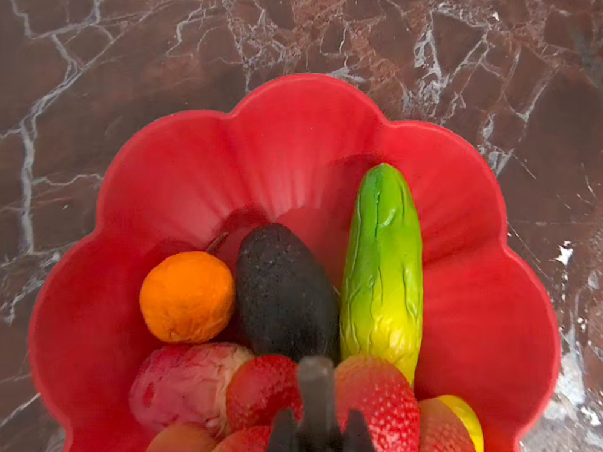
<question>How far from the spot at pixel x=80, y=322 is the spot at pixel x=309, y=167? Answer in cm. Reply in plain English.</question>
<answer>Straight-line distance, the spot at pixel x=309, y=167 to the spot at pixel x=80, y=322: 14.4 cm.</answer>
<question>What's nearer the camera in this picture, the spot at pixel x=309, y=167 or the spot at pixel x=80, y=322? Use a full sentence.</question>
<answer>Looking at the spot at pixel x=309, y=167 and the spot at pixel x=80, y=322, what sits nearer the lens is the spot at pixel x=80, y=322.</answer>
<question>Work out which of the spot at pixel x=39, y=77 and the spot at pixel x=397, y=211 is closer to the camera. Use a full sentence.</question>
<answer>Of the spot at pixel x=39, y=77 and the spot at pixel x=397, y=211, the one in front from the camera's view is the spot at pixel x=397, y=211.</answer>
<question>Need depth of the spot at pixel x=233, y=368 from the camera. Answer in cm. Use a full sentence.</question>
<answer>The distance from the camera to the spot at pixel x=233, y=368 is 21.0 cm.</answer>
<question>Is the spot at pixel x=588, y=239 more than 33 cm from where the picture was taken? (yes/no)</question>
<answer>No</answer>
